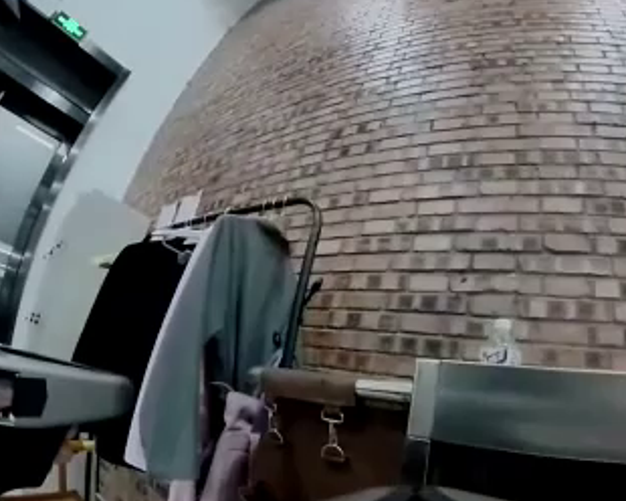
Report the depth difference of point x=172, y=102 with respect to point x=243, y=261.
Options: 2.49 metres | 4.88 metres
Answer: 2.49 metres
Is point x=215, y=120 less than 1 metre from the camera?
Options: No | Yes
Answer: No
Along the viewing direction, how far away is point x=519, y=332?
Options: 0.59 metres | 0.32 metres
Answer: 0.59 metres
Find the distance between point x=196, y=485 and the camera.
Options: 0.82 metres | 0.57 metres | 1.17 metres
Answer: 0.57 metres
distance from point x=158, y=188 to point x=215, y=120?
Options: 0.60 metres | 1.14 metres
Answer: 0.60 metres
